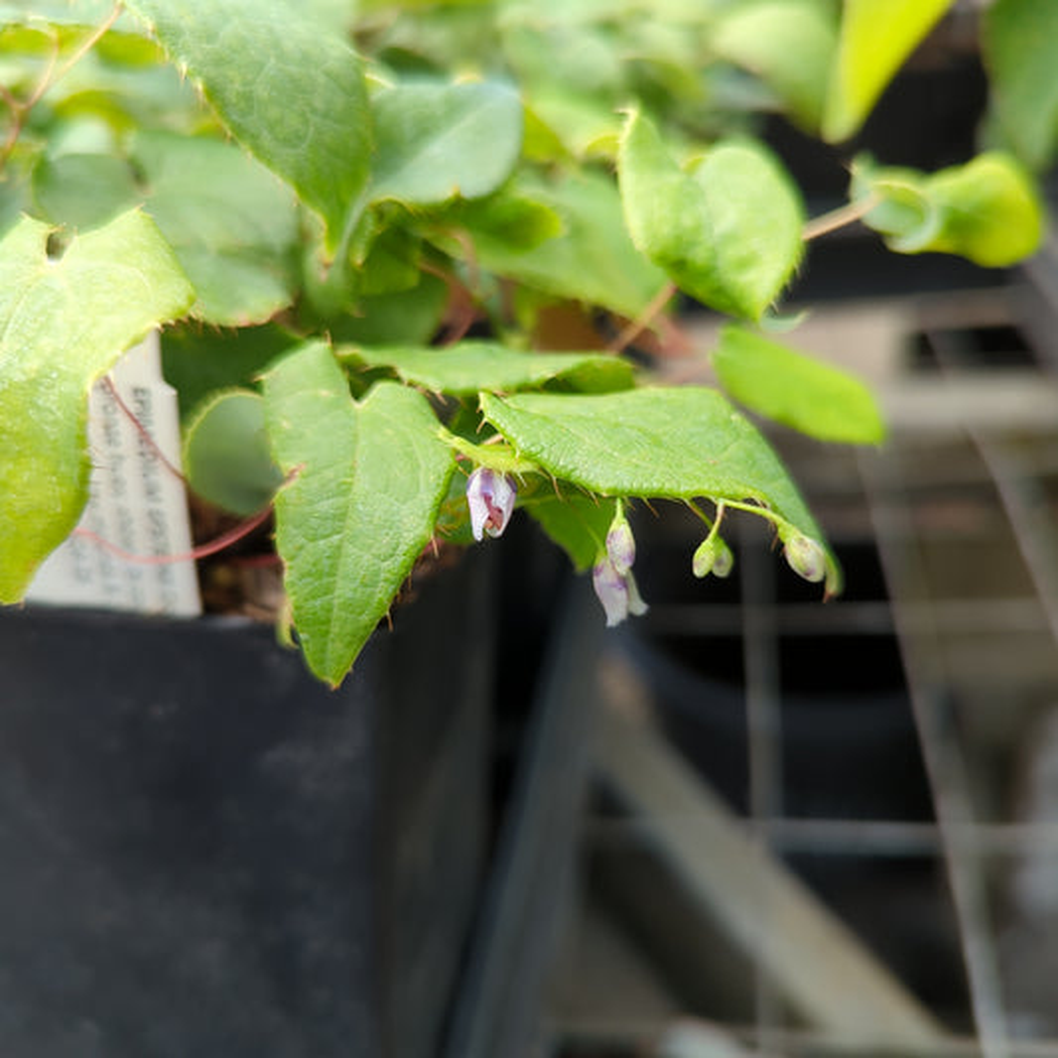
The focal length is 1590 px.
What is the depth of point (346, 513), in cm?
21.4
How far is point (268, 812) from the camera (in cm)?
27.3
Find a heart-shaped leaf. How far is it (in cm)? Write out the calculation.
Pixel: (348, 499)
Edge pixels: (328, 348), (340, 681)
Span in pixels = sqrt((340 - 328)^2 + (681 - 348)^2) = 333 px
Actual span: about 4.5 cm
Distance = focal length * actual span / span in pixels = 1590 * 4.5 / 333 = 21.5 cm
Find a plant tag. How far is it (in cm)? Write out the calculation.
Pixel: (130, 503)
Edge pixels: (118, 608), (145, 338)
Span in pixels = sqrt((145 - 118)^2 + (608 - 338)^2) = 271 px
Actual span: about 4.3 cm
Distance = focal length * actual span / span in pixels = 1590 * 4.3 / 271 = 25.2 cm
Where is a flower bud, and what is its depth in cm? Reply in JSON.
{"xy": [610, 592], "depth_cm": 22.2}
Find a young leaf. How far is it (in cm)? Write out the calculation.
Pixel: (656, 447)
Edge pixels: (481, 403), (794, 487)
Span in pixels = sqrt((794 - 481)^2 + (487 - 403)^2) = 324 px
Actual span: about 4.4 cm
Distance = focal length * actual span / span in pixels = 1590 * 4.4 / 324 = 21.6 cm
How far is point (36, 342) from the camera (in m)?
0.208
